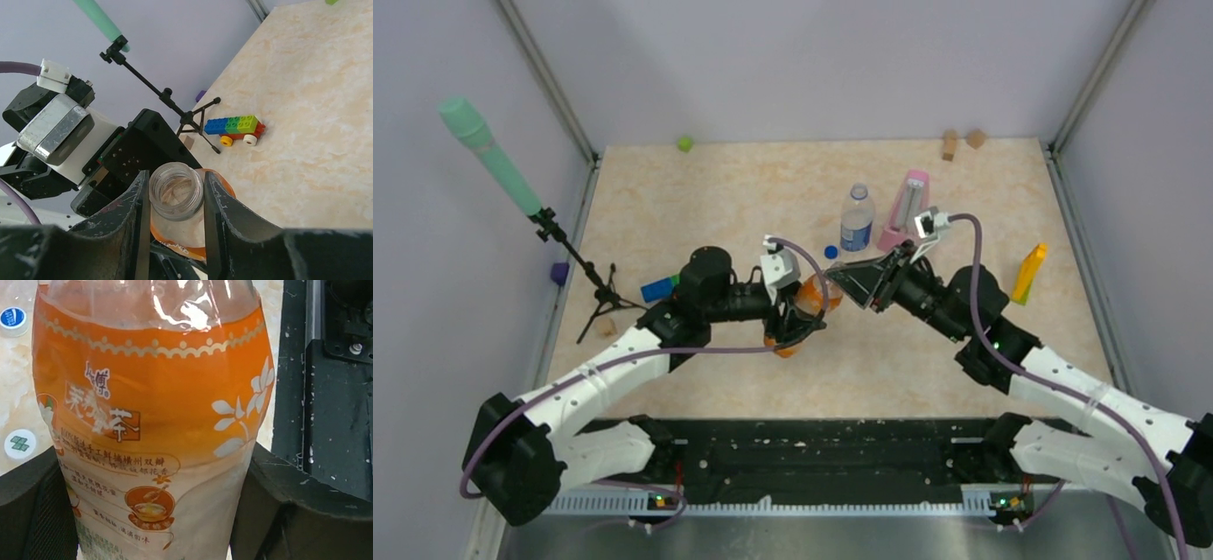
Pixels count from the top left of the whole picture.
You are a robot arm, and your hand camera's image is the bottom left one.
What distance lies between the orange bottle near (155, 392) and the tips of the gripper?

0.081 m

